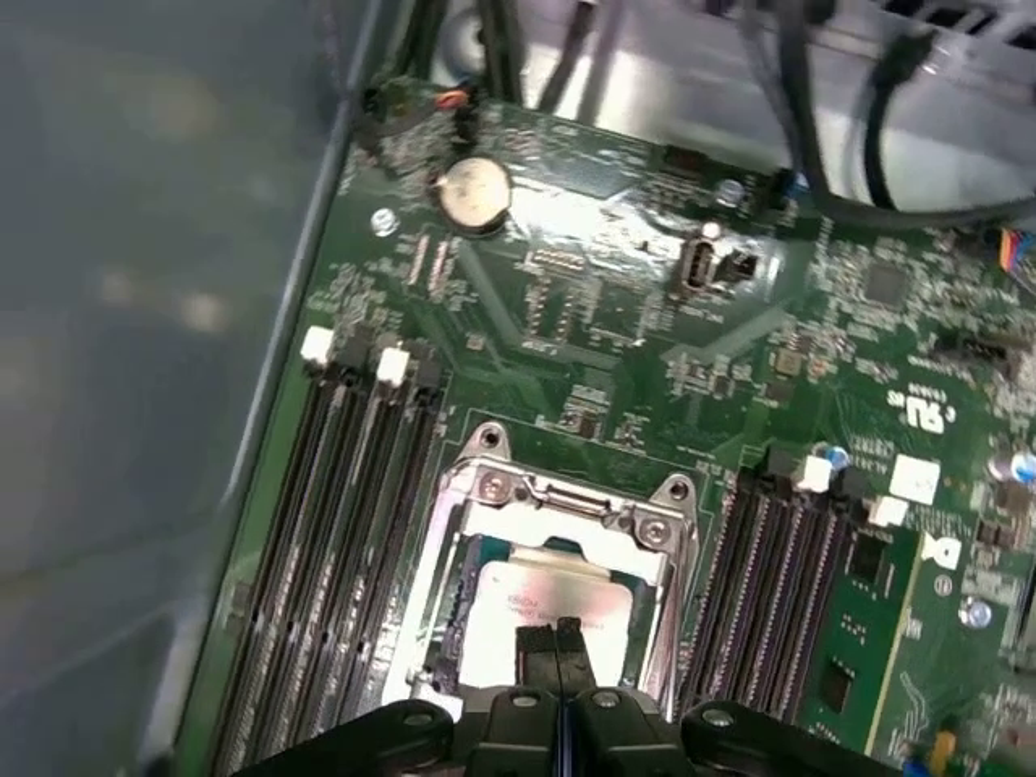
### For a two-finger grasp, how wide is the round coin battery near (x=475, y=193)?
0.022 meters

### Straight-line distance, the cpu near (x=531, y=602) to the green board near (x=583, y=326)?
0.079 meters

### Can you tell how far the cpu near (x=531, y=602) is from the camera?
0.174 meters

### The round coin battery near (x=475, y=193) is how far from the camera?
0.181 meters

